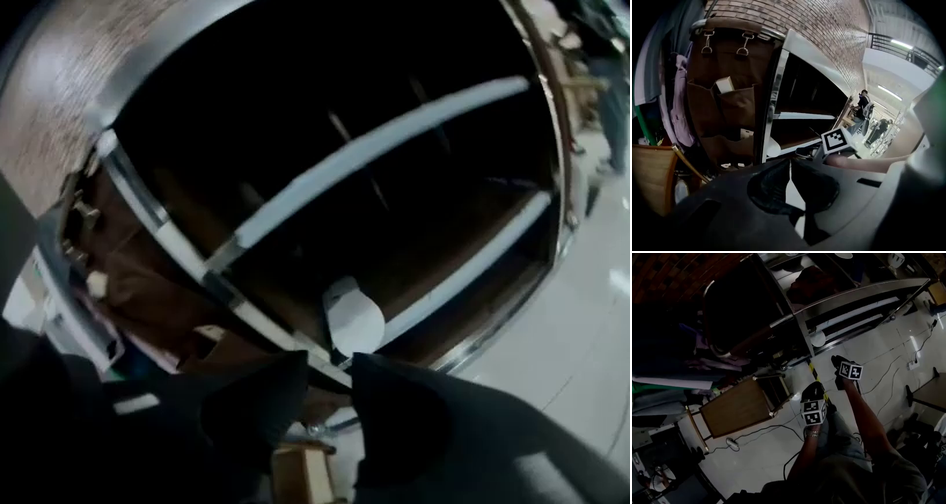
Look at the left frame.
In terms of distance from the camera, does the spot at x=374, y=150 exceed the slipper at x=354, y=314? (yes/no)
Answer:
No.
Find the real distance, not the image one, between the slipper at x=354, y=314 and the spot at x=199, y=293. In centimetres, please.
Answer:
The distance is about 28 cm.
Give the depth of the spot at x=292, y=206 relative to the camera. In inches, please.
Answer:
Maybe 8 in.
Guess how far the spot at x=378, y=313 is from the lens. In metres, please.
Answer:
The depth is 0.30 m.
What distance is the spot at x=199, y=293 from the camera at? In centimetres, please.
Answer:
It's roughly 22 cm from the lens.
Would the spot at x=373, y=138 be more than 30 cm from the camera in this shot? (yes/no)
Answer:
No.
